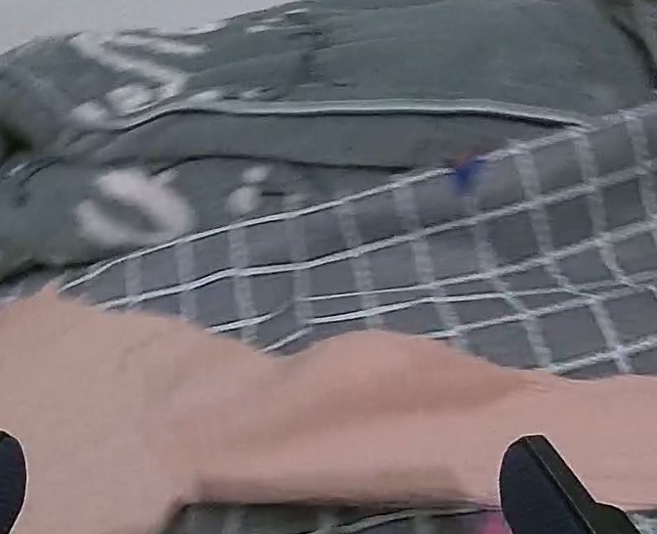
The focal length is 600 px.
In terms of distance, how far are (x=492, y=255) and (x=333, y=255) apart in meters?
0.110

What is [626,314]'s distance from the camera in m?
0.321

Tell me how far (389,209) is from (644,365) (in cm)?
20.1

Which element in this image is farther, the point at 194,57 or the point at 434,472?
the point at 194,57

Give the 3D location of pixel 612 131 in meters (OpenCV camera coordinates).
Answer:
(0.195, -0.091, 0.372)

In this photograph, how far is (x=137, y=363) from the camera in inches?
14.01

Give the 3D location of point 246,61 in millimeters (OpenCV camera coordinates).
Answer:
(-73, -192, 536)

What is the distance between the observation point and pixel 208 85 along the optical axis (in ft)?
1.661

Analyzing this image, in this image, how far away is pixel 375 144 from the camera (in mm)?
444

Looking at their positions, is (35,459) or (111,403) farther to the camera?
(111,403)

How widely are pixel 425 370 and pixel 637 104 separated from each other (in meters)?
0.303

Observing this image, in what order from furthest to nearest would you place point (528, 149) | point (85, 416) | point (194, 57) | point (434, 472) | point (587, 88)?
point (194, 57) > point (587, 88) > point (528, 149) > point (85, 416) > point (434, 472)

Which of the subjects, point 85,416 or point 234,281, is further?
point 234,281

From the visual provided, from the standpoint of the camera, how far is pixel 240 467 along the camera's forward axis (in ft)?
0.854

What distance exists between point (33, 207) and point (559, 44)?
1.515 ft

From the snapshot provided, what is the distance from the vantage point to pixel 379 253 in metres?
0.417

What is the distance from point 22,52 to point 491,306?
1.644 feet

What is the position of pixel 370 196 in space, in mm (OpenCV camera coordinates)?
(29, -49, 419)

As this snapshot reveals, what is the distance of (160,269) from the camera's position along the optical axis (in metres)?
0.431

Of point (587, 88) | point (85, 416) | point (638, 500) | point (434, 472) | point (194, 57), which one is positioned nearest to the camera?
point (638, 500)

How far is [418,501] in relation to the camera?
0.230 metres

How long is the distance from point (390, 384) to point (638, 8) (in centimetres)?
37.8

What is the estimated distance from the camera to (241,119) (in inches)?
18.35
